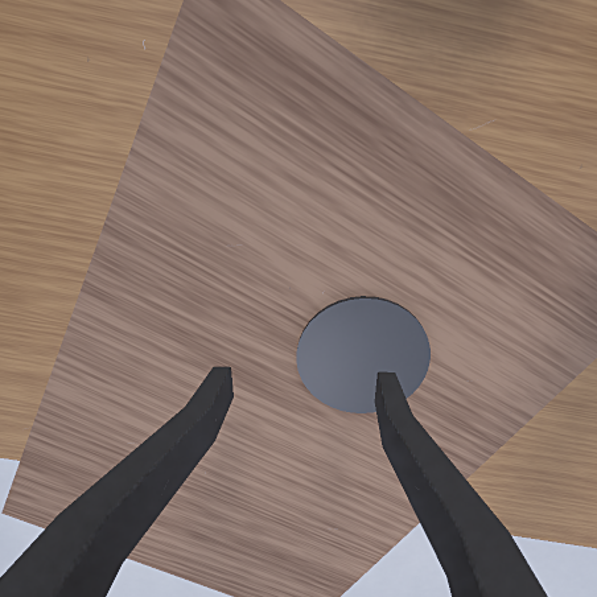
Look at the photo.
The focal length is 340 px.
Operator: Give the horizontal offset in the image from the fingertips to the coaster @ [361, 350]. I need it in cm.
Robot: Right: 3.2 cm.
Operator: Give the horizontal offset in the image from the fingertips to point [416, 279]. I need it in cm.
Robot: Right: 6.5 cm.
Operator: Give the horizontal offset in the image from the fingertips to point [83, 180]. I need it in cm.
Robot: Left: 12.9 cm.
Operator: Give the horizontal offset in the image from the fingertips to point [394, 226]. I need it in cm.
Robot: Right: 4.8 cm.
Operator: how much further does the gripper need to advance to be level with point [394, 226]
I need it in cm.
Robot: 7.1 cm.
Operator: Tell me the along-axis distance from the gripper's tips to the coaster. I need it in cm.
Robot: 6.7 cm.
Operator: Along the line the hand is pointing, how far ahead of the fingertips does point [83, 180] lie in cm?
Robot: 7.1 cm.
